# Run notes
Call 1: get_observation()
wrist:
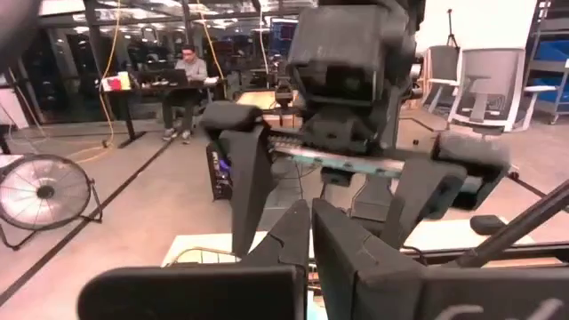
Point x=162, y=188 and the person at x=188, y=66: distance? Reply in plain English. Close to 6.6 feet.
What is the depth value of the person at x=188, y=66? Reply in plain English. The person at x=188, y=66 sits about 13.4 feet away.
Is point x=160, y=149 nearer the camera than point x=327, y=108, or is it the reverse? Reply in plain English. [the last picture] It's point x=327, y=108.
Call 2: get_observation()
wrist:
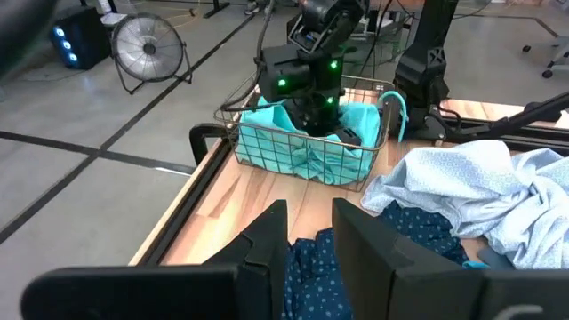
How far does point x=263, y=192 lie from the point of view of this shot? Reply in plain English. I'd estimate 1.7 feet.
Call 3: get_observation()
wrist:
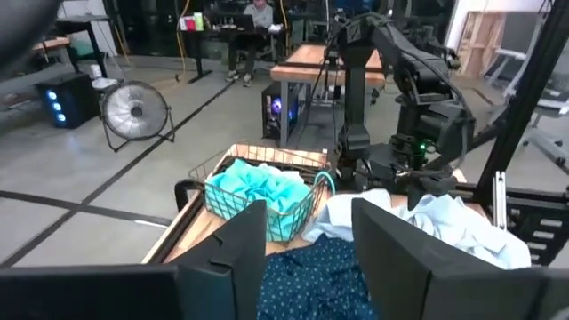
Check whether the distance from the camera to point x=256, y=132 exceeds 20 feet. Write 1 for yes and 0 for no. 0
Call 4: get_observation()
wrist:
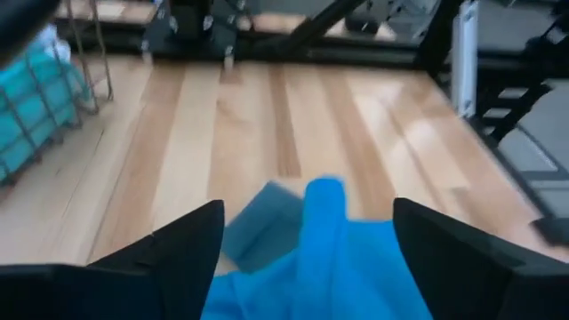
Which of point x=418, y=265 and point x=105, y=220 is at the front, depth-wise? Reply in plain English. Point x=418, y=265.
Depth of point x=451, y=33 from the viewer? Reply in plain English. 1.4 feet, roughly.
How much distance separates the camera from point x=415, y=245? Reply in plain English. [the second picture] Somewhere near 0.2 feet.
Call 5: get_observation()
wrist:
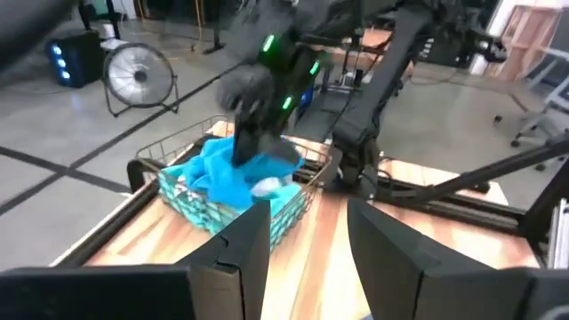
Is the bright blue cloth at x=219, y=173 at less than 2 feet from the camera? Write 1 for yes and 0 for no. 1
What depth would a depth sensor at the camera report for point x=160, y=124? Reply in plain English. Its depth is about 8.4 feet.
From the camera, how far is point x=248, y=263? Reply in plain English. Maybe 0.2 feet.
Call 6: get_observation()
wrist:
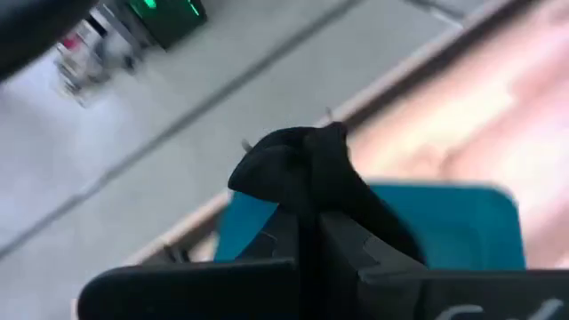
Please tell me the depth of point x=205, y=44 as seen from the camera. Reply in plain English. It's 7.8 feet away.
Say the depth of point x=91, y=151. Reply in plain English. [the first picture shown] Point x=91, y=151 sits about 13.1 feet away.
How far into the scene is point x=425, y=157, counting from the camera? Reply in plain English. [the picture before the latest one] Point x=425, y=157 sits about 8.1 feet away.
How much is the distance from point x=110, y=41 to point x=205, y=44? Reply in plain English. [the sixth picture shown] 4.3 feet
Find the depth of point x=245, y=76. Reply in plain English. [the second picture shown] Point x=245, y=76 sits about 9.2 feet away.
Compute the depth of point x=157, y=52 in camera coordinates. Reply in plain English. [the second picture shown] Looks like 8.4 feet.
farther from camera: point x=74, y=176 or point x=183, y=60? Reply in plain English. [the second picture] Point x=183, y=60, by depth.
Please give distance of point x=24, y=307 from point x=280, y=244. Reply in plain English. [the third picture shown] approx 2.1 feet
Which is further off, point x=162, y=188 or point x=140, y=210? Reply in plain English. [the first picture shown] Point x=162, y=188 is further away.
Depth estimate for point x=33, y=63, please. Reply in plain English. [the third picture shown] The depth is 9.7 feet.
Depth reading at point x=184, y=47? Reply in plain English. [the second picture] Roughly 8.7 feet from the viewpoint.
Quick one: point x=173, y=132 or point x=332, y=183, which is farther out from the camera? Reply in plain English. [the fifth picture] Point x=173, y=132 sits farther back.
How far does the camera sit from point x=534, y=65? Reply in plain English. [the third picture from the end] About 1.6 feet from the camera.
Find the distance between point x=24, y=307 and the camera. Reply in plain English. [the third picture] 0.1 feet.
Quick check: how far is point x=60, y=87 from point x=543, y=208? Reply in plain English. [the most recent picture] Approximately 12.5 feet.
